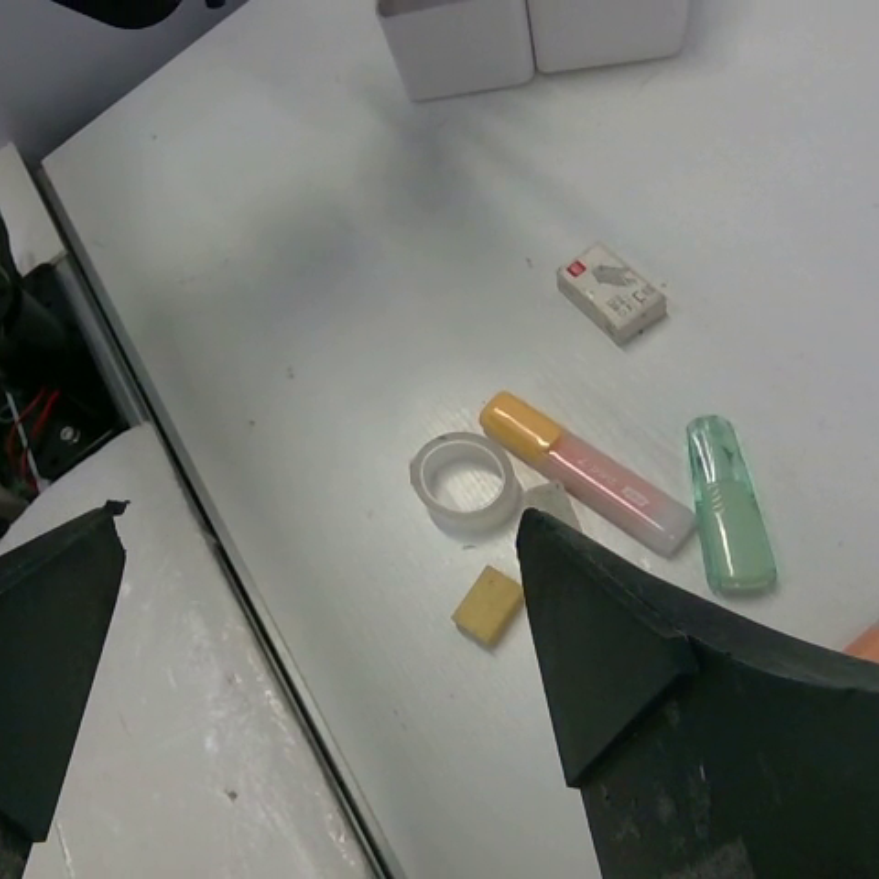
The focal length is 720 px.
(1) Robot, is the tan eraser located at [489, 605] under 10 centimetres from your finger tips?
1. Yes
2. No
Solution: 2.
